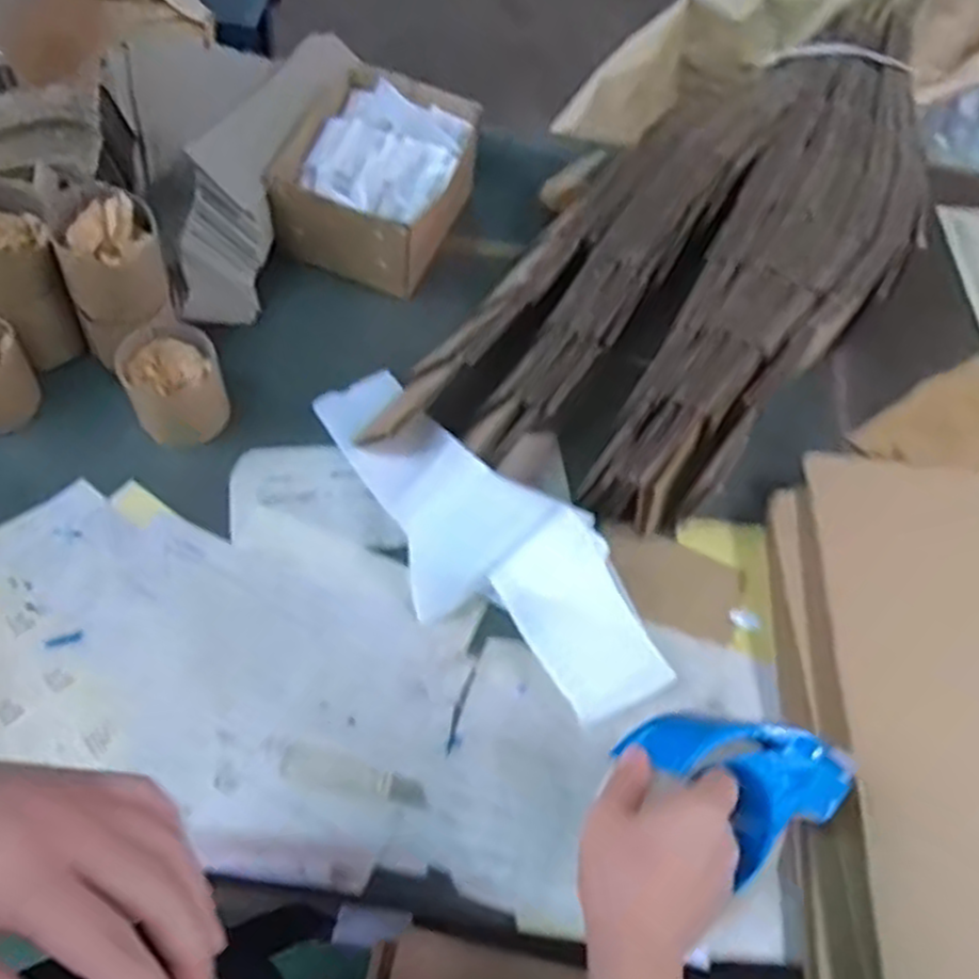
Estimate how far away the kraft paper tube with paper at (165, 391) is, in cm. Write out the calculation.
Endpoints: (148, 324), (206, 444)
True size ≈ 11.7 cm
Apparent size = √((206 - 148)² + (444 - 324)²) = 133 px
Focal length ≈ 830 px
Depth = focal length × true size / apparent size = 830 × 11.7 / 133 = 73.0 cm
